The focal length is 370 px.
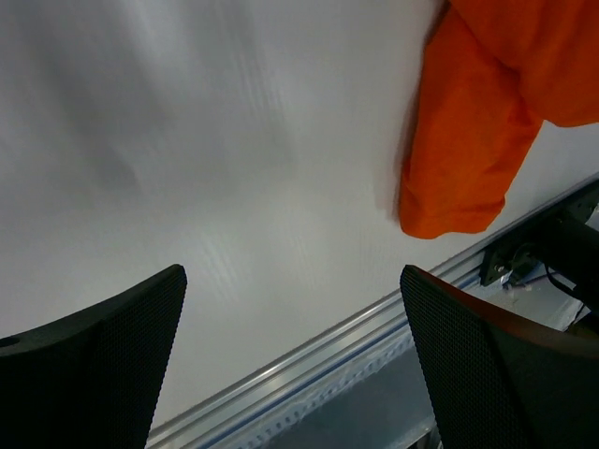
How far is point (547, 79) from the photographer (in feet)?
0.627

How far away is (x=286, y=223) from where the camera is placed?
0.230 meters

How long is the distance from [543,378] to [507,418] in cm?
1.7

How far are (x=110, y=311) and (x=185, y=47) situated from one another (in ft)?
0.352

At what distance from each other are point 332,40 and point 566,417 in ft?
0.556

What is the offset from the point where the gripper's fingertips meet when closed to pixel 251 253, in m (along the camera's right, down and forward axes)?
(-0.027, -0.001, 0.080)

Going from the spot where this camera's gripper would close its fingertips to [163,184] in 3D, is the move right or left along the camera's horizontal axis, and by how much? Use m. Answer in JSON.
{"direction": "left", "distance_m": 0.062}

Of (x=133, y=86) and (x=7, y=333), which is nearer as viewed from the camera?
(x=133, y=86)

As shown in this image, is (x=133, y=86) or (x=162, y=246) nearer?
(x=133, y=86)

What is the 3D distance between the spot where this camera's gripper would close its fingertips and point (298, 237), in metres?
0.093

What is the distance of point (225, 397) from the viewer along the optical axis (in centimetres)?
31.0

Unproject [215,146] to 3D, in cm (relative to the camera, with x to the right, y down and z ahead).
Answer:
(-4.1, -3.9, 17.7)

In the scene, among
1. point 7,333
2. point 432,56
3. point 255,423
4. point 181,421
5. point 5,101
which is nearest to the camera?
point 5,101

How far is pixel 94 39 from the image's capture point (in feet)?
0.427

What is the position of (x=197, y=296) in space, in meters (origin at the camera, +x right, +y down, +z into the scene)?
(-0.064, 0.044, 0.228)

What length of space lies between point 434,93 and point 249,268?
6.11 inches

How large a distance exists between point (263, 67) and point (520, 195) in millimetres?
321

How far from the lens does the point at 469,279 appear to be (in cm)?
42.9

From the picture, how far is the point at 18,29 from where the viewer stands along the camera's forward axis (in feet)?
0.390

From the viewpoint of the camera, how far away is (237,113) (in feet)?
0.567

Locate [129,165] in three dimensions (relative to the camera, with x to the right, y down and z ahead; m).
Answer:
(-0.075, -0.027, 0.161)

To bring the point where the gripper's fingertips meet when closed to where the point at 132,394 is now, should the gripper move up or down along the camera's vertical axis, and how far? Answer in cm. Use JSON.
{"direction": "down", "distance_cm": 2.7}

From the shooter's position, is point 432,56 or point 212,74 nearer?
point 212,74

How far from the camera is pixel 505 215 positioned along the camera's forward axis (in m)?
0.381

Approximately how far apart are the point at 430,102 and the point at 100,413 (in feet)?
0.708

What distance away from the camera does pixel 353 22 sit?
0.577ft

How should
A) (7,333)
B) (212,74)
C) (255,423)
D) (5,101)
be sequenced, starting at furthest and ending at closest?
(255,423), (7,333), (212,74), (5,101)
